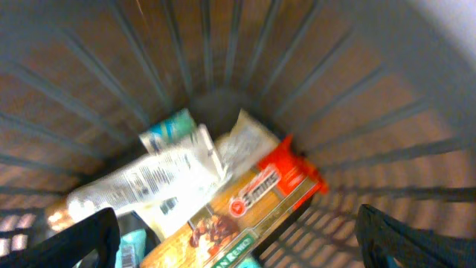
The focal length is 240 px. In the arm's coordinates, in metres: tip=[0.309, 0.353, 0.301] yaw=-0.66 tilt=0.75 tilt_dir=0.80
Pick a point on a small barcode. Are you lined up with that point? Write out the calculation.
Small barcode: at (167, 205)
Going straight down, the gripper lands at: (219, 209)
Error right in the picture ≈ -0.071 m
Error up in the picture ≈ 0.005 m
Picture right, in the arm's axes = (cos(yaw), sin(yaw)) = (cos(-0.66), sin(-0.66)) = (0.790, -0.613)
Picture up, in the arm's axes = (-sin(yaw), cos(yaw)) = (0.613, 0.790)
Move = error right × picture right + error up × picture up = -0.071 × (0.790, -0.613) + 0.005 × (0.613, 0.790) = (-0.053, 0.047) m
Goal = tip + move = (0.309, 0.353) + (-0.053, 0.047) = (0.256, 0.400) m
Distance to move = √((-0.053)² + 0.047²) = 0.071 m
Lined up (within 0.02 m)? 0.071 ≥ 0.02, so no
